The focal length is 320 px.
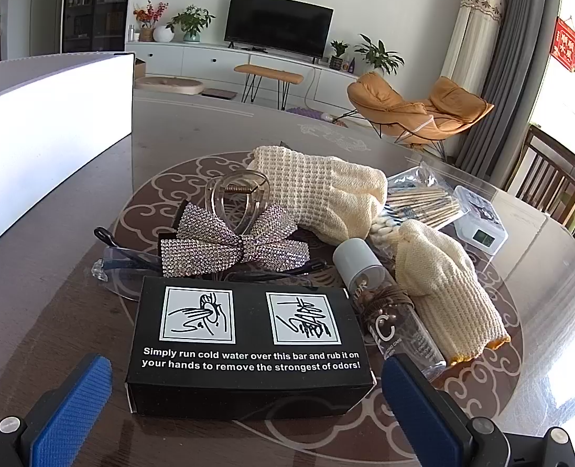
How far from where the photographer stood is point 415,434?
3.04 inches

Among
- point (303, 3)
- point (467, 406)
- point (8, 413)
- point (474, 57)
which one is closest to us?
point (8, 413)

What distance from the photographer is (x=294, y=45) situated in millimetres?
2523

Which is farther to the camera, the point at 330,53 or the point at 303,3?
the point at 330,53

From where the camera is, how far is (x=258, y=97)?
2536 mm

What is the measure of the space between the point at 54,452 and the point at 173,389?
54mm

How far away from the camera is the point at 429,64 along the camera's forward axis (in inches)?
98.63

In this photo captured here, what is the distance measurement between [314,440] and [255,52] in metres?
2.883

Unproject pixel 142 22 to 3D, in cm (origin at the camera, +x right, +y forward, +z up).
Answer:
(-126.8, 236.1, 206.5)

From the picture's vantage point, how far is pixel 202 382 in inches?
4.17

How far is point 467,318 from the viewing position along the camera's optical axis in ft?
0.593

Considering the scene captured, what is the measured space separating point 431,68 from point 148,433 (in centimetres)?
325.9

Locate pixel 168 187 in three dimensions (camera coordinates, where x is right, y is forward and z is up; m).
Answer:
(-0.102, 0.263, 0.041)

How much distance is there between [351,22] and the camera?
2.383 metres

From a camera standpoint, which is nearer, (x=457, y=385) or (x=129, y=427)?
(x=129, y=427)

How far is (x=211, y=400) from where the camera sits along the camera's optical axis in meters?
0.111

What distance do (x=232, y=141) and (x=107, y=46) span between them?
3226mm

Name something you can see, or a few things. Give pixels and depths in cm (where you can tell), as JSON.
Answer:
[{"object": "clear bottle", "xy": [393, 314]}, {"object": "rhinestone bow clip", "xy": [234, 248], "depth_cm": 16.7}]
